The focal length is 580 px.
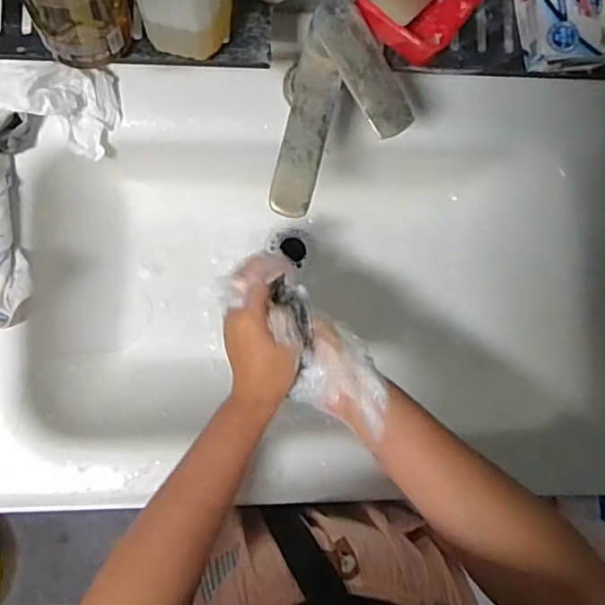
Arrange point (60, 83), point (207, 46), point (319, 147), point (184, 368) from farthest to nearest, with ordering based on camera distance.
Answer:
point (184, 368), point (60, 83), point (319, 147), point (207, 46)

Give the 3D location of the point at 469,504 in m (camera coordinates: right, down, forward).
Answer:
(0.125, 0.150, 0.456)

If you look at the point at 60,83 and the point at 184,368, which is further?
the point at 184,368

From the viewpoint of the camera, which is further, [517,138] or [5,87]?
[517,138]

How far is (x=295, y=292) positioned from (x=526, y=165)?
334 mm

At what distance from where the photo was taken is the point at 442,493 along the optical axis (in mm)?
465

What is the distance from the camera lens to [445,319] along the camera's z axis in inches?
29.59

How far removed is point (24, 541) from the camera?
4.139ft

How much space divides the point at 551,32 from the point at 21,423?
0.588m

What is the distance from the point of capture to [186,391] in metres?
0.672

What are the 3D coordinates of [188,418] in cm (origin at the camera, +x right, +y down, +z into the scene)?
(-12.8, 12.8, 64.8)

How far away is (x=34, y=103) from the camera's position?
1.682ft

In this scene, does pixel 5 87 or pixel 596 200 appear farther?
pixel 596 200

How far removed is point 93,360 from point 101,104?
0.953 ft

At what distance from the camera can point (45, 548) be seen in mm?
1271

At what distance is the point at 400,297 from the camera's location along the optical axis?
2.508 feet

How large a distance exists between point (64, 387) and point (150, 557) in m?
0.272

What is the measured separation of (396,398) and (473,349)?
286 millimetres

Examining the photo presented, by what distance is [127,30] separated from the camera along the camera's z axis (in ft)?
1.392

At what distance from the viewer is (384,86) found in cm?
45.2

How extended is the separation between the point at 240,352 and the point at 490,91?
43.4cm

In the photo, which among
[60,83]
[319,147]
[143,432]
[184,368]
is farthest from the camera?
[184,368]

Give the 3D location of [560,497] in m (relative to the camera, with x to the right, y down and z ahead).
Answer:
(0.295, 0.222, 0.701)
